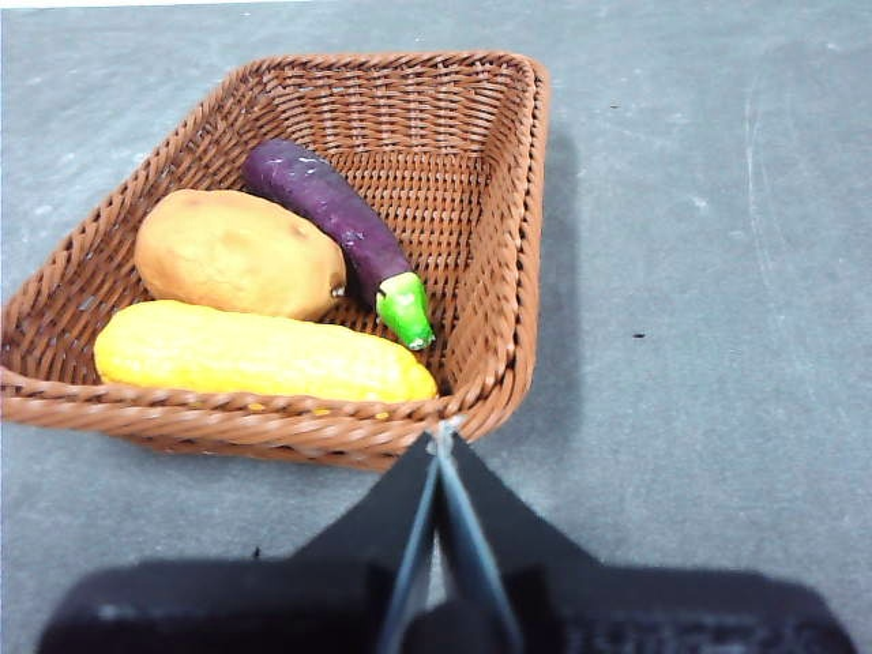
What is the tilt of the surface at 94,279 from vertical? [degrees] approx. 18°
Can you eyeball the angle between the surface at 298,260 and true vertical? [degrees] approx. 45°
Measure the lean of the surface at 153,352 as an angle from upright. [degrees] approx. 67°
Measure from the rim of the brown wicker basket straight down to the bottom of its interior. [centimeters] approx. 6 cm
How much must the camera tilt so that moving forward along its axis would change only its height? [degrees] approx. 46°
